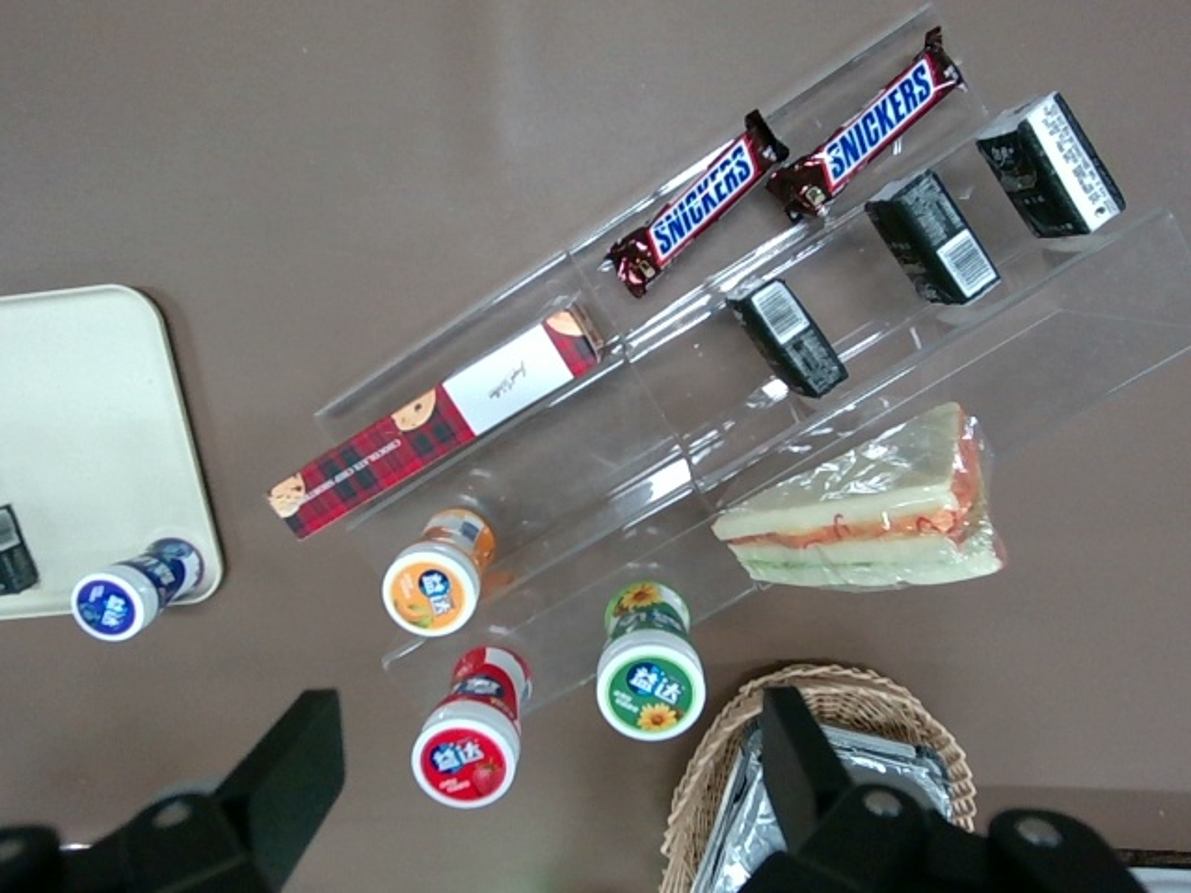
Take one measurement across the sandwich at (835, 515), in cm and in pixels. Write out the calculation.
Real size: about 14.0 cm
Endpoints: (719, 539), (983, 486)
Size in pixels = sqrt((983 - 719)^2 + (539 - 486)^2) = 269 px
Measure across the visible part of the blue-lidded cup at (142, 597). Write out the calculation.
Real size: about 4.9 cm
Endpoints: (124, 560), (153, 619)
Size in pixels = sqrt((153 - 124)^2 + (619 - 560)^2) = 66 px
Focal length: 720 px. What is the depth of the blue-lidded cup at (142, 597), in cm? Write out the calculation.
Depth = focal length * real size / size in pixels = 720 * 4.9 / 66 = 53.5 cm
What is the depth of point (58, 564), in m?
0.612
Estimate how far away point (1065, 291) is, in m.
0.403
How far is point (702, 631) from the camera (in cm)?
59.9
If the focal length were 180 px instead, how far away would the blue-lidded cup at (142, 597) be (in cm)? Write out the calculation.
Depth = focal length * real size / size in pixels = 180 * 4.9 / 66 = 13.4 cm
